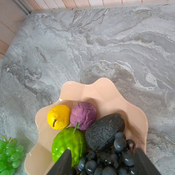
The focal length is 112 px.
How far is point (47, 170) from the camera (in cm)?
23.8
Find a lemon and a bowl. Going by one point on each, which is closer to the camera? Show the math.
Lemon: at (59, 116), depth ≈ 22.3 cm
Bowl: at (97, 93), depth ≈ 25.3 cm
Depths: 22.3 < 25.3
Closer: lemon
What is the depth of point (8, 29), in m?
0.605
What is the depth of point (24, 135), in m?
0.343
